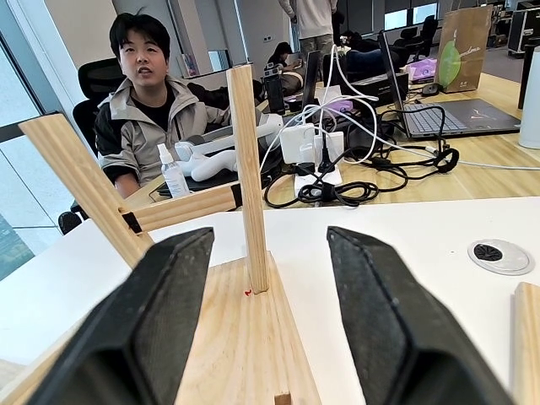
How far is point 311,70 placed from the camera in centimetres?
78.2

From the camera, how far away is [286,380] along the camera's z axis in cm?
19.1

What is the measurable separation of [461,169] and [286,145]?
0.34 m

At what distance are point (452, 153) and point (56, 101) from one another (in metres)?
1.75

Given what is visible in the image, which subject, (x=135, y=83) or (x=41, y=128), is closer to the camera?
(x=41, y=128)

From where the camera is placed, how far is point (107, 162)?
3.071 feet

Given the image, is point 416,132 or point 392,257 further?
point 416,132

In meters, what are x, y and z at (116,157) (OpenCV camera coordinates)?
(-0.565, -0.222, 0.944)

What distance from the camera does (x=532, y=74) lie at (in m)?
0.44

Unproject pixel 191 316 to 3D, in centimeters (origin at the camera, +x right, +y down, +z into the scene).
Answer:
(-2.4, 3.1, 8.0)

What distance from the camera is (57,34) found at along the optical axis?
1132 millimetres

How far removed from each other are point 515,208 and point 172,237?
447 millimetres

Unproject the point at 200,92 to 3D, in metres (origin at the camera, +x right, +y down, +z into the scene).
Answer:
(-0.283, -0.513, 1.050)

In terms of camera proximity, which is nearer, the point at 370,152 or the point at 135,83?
the point at 370,152

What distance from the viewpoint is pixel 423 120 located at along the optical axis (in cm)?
69.5

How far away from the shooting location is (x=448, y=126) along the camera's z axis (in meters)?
0.63

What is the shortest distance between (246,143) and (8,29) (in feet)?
5.90

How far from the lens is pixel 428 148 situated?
0.56m

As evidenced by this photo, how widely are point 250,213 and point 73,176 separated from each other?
149 mm

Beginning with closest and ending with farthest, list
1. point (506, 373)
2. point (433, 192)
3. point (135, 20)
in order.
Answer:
point (506, 373) < point (433, 192) < point (135, 20)

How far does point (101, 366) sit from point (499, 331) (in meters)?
0.30

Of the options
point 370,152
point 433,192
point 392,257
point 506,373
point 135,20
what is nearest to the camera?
point 392,257

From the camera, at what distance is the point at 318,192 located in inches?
18.12
